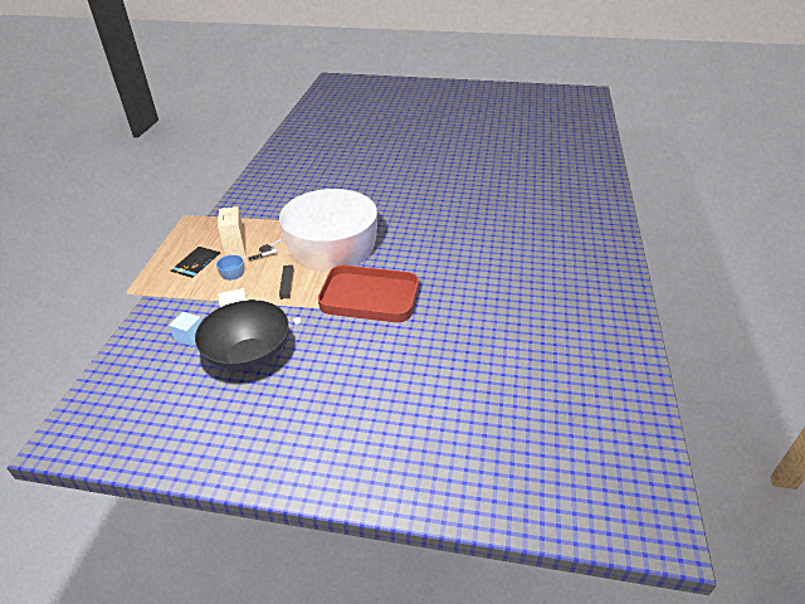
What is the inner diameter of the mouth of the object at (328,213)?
Roughly 17.7 cm

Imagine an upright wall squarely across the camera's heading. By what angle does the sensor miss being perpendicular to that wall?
Roughly 49 degrees

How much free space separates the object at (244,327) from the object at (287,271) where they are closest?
Roughly 7.5 cm

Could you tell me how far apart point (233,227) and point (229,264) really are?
Roughly 7.2 cm

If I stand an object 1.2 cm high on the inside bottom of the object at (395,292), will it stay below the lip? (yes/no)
Yes

